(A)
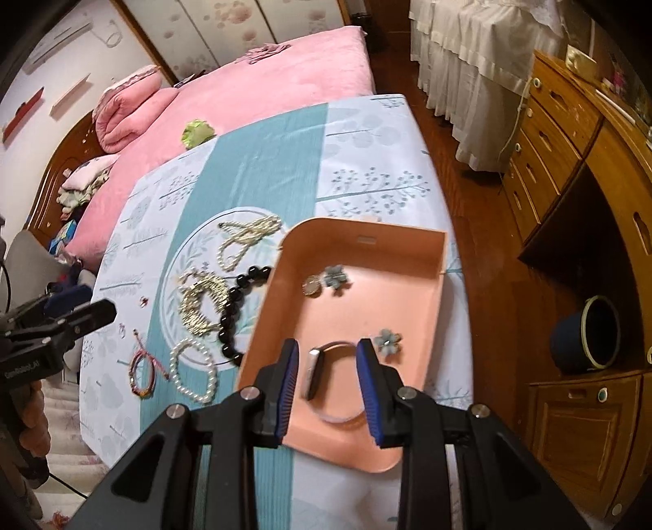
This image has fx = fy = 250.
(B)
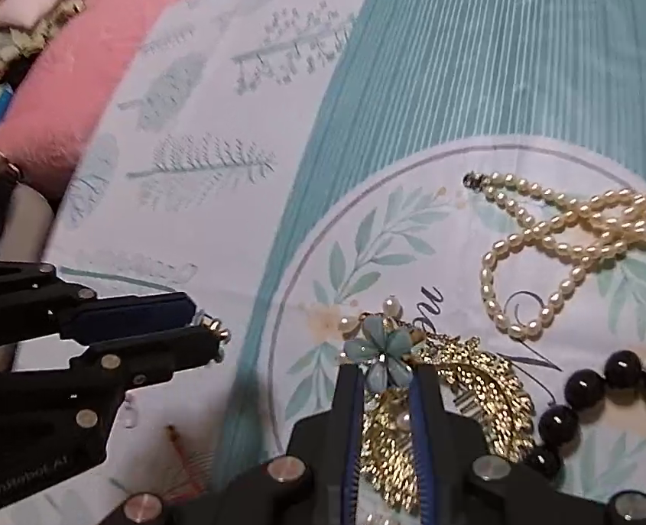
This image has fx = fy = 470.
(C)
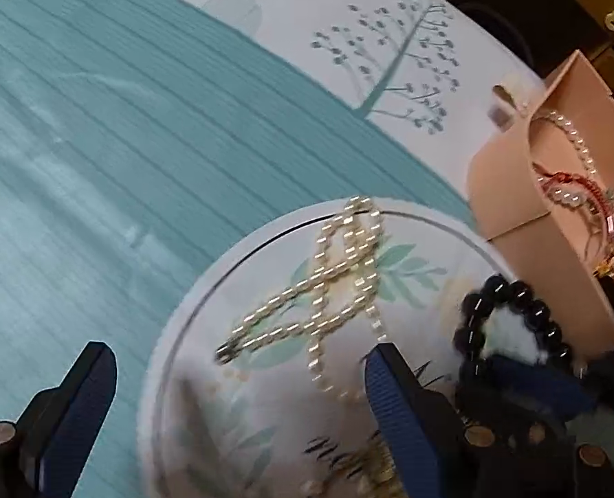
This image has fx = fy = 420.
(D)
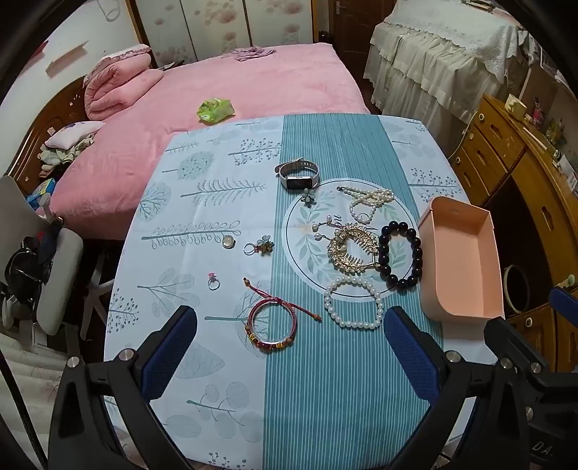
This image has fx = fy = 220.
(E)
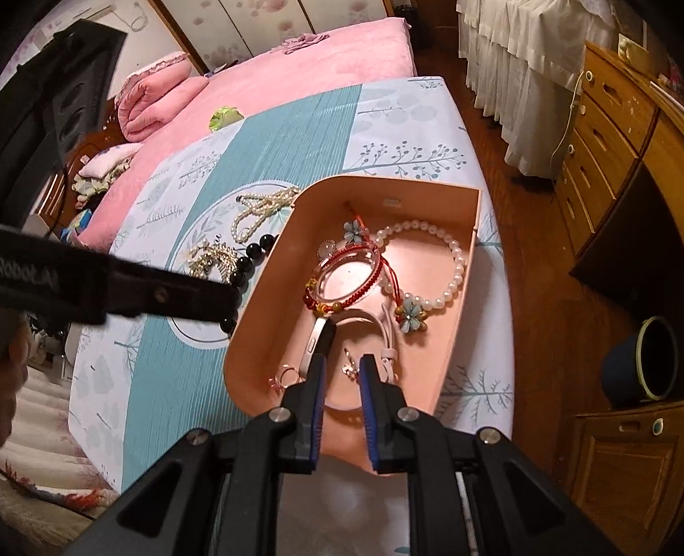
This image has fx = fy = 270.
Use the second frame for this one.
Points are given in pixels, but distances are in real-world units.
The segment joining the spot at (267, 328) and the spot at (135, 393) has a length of 0.108 metres.
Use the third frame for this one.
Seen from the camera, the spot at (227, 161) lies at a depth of 0.181 metres.
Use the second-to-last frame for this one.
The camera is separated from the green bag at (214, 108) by 0.659 metres.
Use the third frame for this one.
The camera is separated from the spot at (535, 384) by 0.156 metres.
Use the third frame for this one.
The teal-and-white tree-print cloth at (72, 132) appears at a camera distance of 0.166 metres.
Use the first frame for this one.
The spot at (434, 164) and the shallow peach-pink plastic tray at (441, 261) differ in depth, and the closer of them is the shallow peach-pink plastic tray at (441, 261).
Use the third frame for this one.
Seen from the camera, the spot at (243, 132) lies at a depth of 0.186 metres.
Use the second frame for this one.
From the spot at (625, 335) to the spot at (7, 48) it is 1.856 metres.
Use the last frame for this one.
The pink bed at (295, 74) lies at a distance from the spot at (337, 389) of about 1.133 metres.
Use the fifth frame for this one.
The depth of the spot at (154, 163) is 0.942 metres.
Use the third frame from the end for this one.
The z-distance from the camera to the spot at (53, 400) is 0.079 metres.
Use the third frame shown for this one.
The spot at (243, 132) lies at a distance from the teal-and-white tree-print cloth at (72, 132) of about 0.080 metres.
